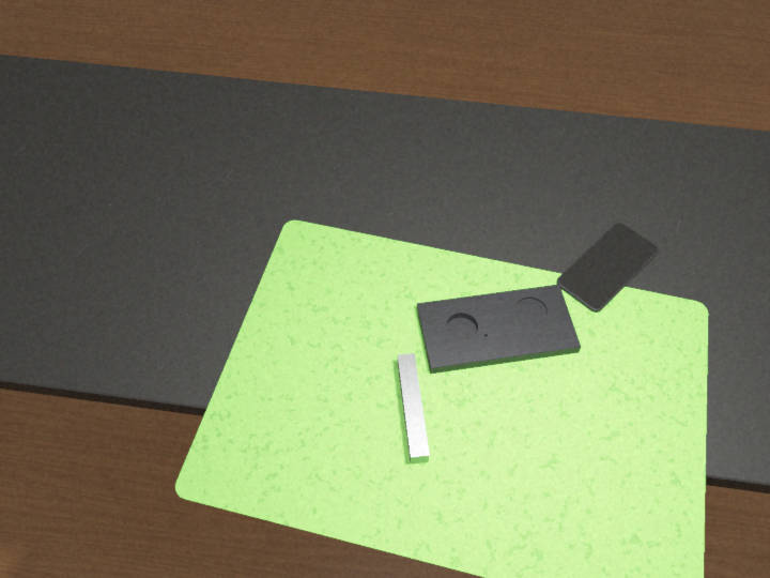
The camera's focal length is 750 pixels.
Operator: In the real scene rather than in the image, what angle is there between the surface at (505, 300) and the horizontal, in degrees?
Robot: 0 deg
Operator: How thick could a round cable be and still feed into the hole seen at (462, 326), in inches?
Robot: 1.7 inches
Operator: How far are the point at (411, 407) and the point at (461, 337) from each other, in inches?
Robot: 5.2 inches
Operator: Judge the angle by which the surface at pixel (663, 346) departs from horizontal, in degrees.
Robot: 0 deg
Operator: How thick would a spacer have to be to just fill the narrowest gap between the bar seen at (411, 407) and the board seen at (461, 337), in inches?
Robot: 0.7 inches
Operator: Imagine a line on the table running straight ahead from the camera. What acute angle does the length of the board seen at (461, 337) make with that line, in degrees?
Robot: 81 deg
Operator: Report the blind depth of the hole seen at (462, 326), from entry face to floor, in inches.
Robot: 0.5 inches
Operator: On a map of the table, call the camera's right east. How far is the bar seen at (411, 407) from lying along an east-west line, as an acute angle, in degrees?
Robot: 84 deg
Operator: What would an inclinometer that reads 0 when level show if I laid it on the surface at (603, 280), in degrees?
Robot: 0 deg
